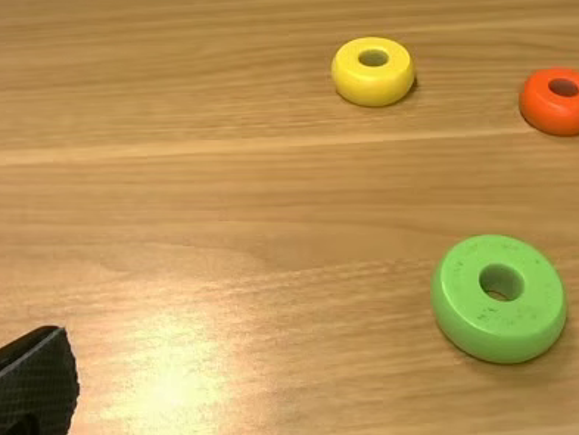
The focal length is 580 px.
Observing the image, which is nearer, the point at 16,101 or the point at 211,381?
the point at 211,381

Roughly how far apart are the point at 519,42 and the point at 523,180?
0.131 metres

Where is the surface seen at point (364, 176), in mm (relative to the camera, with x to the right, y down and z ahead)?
(39, -21, 291)

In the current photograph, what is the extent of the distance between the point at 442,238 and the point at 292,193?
0.076 metres

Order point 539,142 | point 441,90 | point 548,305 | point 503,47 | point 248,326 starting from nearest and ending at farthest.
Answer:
point 548,305, point 248,326, point 539,142, point 441,90, point 503,47

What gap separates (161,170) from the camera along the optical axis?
0.993ft

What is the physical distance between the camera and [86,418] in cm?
22.1

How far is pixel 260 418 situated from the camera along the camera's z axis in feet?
0.709

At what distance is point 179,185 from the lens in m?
0.295

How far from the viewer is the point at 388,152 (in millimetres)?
301

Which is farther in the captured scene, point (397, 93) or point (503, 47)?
point (503, 47)

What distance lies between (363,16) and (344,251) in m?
0.204

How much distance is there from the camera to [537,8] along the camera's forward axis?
15.28 inches

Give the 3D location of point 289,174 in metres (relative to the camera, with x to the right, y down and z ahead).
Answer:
(0.001, -0.022, 0.295)

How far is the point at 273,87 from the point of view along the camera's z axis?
0.343 metres

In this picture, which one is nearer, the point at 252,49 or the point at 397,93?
the point at 397,93

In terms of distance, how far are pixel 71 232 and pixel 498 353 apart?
0.196m

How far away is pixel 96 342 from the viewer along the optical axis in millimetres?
241

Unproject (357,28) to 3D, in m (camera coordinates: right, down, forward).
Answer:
(0.046, -0.128, 0.381)

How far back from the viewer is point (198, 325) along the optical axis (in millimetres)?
243

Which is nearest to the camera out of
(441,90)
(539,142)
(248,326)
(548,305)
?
(548,305)

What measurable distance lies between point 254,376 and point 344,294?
5.0 centimetres

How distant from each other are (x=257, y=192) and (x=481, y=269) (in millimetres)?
115
